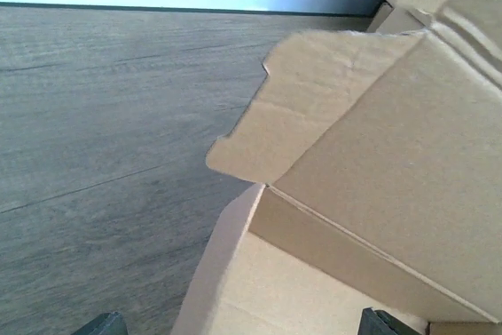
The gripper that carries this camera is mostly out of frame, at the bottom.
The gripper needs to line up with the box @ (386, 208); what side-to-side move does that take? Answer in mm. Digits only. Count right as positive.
66
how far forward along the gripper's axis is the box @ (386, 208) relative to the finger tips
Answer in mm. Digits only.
73
